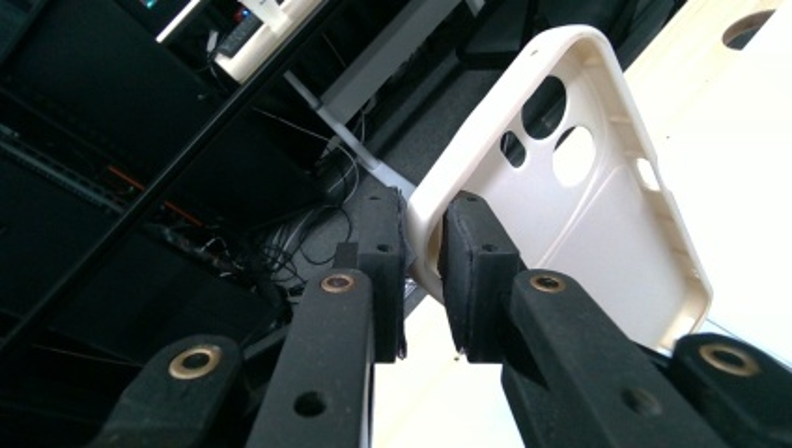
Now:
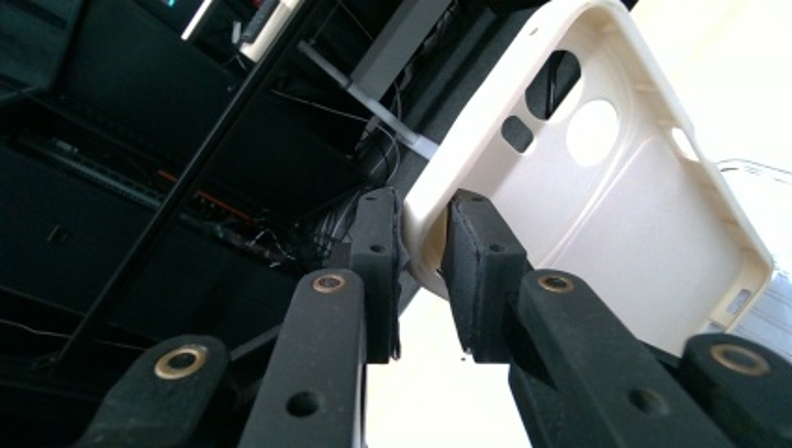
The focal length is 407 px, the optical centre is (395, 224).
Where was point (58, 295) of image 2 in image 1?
out of view
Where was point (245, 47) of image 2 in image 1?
[221, 59]
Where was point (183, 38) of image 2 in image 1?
[158, 40]
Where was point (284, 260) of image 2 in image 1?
[234, 270]
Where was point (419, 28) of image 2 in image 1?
[390, 63]
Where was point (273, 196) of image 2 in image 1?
[228, 205]
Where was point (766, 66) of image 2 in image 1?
[672, 191]
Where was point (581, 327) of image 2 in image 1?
on the gripper
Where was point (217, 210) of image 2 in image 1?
[167, 212]
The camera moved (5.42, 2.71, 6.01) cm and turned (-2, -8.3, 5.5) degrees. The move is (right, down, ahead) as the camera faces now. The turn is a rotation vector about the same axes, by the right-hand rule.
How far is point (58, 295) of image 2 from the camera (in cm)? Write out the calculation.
Same point in image 1: out of view, so can't triangulate
Depth by eye ≈ 94.7 cm
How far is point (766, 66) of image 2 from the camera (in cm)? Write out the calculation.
Same point in image 1: (672, 191)
Lens distortion: small
Corrected for the turn = (672, 191) rotated by (2, 8.3, -5.5) degrees = (764, 139)
Parallax in y = 139 − 66 = 73 px
Pixels from centre = 139 − 224 = -85 px
Depth = (focal length × move down − pixels from centre × move ahead) ÷ parallax = (407 × 2.71 − (-85) × 6.01) ÷ 73 = (1102.97 − (-510.85)) ÷ 73 = 1613.82 ÷ 73 = 22.1 cm
